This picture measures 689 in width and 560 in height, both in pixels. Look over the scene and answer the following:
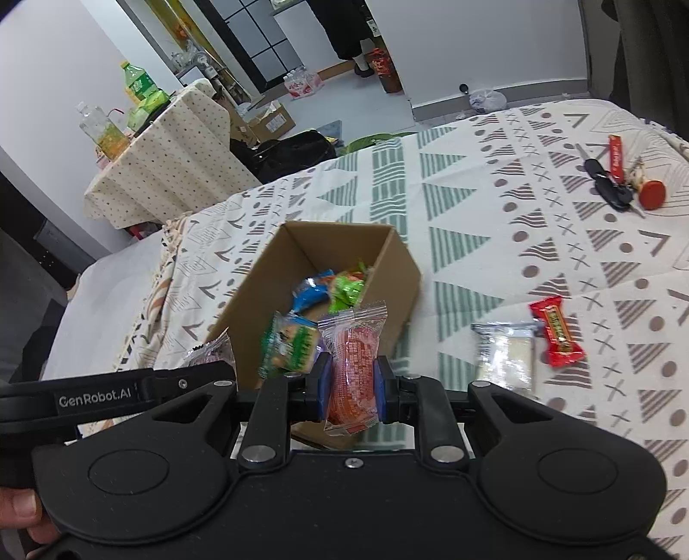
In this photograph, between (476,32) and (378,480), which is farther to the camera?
(476,32)

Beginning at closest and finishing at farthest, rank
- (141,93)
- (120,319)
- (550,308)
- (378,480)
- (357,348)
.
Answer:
1. (378,480)
2. (357,348)
3. (550,308)
4. (120,319)
5. (141,93)

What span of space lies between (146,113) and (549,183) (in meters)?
1.016

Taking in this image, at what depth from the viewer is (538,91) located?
114.0cm

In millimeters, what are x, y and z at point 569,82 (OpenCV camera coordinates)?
(1041, -960, 1048)

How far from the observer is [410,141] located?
51.5cm

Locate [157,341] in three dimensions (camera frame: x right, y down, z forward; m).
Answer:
(-0.371, 0.112, 0.523)

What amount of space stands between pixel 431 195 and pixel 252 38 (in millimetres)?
3224

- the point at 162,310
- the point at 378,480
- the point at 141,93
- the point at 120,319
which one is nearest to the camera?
the point at 378,480

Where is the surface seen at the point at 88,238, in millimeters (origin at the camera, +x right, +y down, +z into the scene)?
(-1482, -247, 1337)

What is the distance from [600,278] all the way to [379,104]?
1.757 m

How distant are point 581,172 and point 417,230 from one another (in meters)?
0.247

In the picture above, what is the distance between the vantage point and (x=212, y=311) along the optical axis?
507 mm

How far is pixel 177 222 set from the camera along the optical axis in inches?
30.97

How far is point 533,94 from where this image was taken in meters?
1.160

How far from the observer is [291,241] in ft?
1.285

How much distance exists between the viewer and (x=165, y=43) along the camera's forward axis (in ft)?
6.722

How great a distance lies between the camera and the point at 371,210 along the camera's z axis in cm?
46.9

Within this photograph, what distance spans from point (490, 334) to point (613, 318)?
133 mm

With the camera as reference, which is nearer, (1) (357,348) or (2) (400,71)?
(1) (357,348)

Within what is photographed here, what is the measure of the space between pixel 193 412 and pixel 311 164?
1183 millimetres

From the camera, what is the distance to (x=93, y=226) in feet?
4.331
